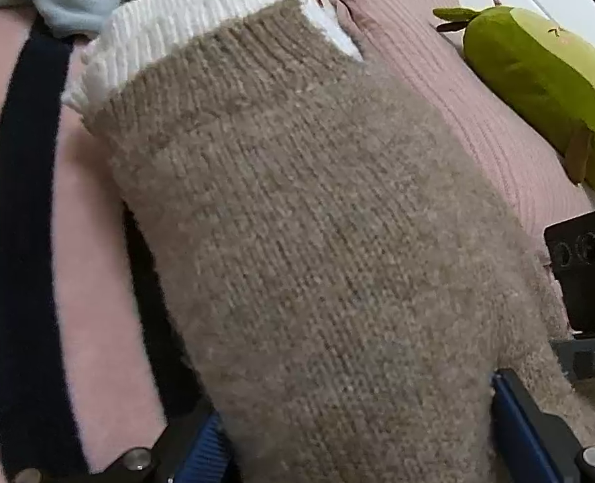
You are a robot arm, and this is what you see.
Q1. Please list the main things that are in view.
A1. Knitted garment, plush toy, striped fabric, pink ribbed fabric, gripper fingers

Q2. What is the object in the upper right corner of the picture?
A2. A green plush toy

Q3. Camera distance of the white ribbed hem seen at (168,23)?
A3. 128 millimetres

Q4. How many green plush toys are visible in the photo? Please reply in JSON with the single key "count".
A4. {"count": 1}

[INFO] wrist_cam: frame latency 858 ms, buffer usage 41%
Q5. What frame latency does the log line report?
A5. The log line reports a frame latency of 858 ms.

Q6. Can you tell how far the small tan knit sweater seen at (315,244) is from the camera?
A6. 107 millimetres

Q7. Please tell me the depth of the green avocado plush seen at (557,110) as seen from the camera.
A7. 419 millimetres

